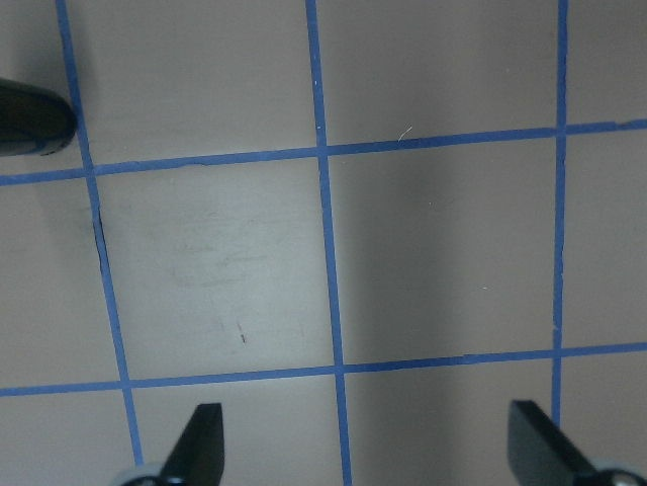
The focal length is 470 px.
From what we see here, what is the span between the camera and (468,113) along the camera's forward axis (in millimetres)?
466

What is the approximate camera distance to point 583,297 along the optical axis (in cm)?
50.2

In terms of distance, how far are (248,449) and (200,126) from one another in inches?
14.32

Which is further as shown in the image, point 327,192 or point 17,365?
point 17,365

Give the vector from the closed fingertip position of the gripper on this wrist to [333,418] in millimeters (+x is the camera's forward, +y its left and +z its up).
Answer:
(371, 6, -142)

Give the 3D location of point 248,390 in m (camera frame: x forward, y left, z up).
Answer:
(0.525, 0.090, -0.166)

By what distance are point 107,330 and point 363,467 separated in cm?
32.8

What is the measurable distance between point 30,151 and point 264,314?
272 millimetres

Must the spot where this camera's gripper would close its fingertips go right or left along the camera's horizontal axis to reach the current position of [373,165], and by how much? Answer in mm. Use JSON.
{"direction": "right", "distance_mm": 35}

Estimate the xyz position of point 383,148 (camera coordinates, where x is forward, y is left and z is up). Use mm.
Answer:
(474, -56, 95)

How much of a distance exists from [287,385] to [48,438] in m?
0.288

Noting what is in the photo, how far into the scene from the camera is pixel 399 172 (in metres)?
0.478

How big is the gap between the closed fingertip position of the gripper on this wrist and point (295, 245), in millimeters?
340

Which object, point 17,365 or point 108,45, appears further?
point 17,365

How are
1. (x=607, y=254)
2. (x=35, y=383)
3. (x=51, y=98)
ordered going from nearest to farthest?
(x=51, y=98) < (x=607, y=254) < (x=35, y=383)

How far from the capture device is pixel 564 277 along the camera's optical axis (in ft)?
1.633

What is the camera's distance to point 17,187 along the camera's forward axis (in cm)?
48.4

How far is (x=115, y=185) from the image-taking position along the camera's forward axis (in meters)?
0.483

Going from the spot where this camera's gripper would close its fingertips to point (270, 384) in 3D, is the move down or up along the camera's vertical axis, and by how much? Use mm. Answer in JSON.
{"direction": "down", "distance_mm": 100}

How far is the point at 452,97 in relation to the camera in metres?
0.464

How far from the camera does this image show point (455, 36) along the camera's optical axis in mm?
453

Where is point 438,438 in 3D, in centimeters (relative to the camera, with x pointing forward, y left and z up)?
(53.5, -12.6, -22.5)

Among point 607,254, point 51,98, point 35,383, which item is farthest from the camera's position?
point 35,383

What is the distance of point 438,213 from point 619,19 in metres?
0.252

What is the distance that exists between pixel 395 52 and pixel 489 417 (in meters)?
0.408

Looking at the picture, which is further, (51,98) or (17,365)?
(17,365)

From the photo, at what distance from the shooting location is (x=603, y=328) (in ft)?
1.668
